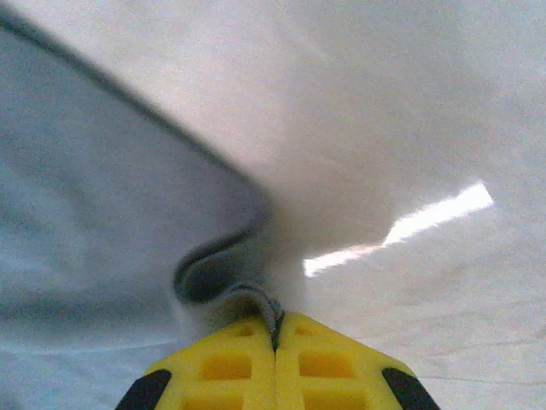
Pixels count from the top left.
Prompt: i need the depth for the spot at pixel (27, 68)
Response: Approximately 9.2 centimetres

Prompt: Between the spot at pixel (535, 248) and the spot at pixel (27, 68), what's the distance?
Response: Approximately 14.1 centimetres

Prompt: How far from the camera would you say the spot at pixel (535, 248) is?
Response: Approximately 8.2 centimetres

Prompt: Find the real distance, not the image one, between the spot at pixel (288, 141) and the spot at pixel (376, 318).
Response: Approximately 6.6 centimetres

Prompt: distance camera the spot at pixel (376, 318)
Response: Approximately 10.9 centimetres

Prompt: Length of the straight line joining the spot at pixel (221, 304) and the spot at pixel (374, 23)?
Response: Approximately 9.1 centimetres

